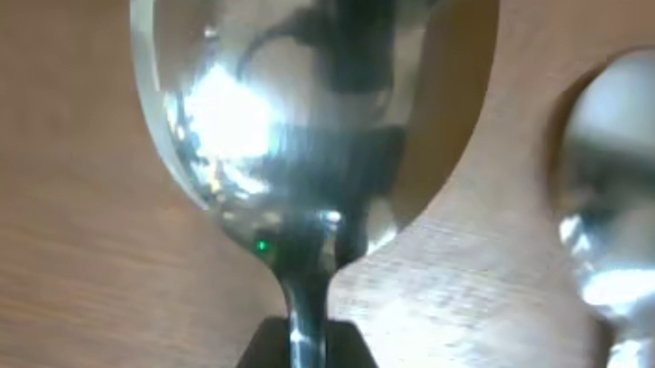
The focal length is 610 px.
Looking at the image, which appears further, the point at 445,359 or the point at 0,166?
the point at 445,359

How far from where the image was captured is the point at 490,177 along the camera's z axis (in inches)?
6.12

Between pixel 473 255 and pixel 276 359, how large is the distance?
0.314 feet

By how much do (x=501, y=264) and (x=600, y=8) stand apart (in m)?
0.070

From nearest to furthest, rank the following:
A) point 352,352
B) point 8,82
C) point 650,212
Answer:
point 352,352 < point 8,82 < point 650,212

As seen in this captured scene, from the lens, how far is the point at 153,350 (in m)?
0.169

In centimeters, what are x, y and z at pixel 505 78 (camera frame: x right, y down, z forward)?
(4.3, -2.6, 14.6)

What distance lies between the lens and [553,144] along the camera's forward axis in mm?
153

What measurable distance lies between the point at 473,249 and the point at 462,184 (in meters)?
0.019

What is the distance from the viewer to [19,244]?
0.509 ft

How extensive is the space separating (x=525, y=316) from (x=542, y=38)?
0.251 feet

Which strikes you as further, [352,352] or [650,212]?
[650,212]

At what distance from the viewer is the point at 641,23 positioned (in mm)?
143

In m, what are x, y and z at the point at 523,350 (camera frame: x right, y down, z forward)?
(0.055, 0.046, 0.176)

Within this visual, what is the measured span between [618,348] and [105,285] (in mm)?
143

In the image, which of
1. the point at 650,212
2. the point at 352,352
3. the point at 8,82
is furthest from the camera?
the point at 650,212

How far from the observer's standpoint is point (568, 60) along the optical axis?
5.73 inches

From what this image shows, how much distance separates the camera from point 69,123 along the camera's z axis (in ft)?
0.473

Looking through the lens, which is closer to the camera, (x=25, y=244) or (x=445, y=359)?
(x=25, y=244)

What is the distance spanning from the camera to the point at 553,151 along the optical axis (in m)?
0.154

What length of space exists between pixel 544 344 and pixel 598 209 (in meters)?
0.042

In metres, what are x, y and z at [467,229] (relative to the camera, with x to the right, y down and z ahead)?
(0.036, 0.012, 0.161)

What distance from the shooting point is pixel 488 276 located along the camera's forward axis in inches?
6.54
